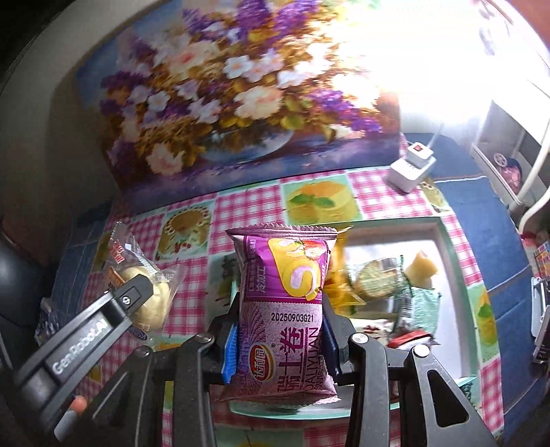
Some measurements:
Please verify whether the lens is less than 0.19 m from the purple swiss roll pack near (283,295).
Yes.

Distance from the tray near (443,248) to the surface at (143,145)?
0.536 m.

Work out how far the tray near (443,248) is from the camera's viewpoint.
0.235 m.

